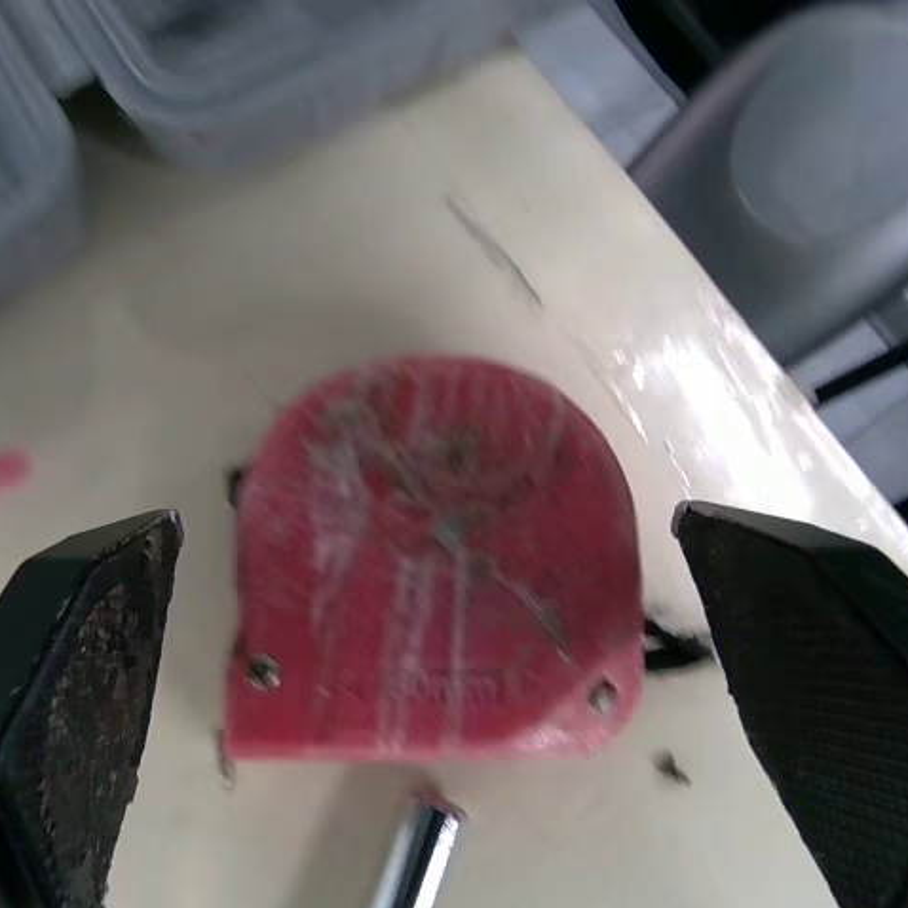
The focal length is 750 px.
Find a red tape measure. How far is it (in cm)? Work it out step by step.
Pixel: (426, 551)
Edge pixels: (236, 559), (637, 559)
Span in pixels = 637 - 236 = 401 px
True span: about 5.1 cm
Distance = focal length * true span / span in pixels = 750 * 5.1 / 401 = 9.5 cm
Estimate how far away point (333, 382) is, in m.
0.101
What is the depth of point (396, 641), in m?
0.093
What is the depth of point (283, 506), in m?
0.096
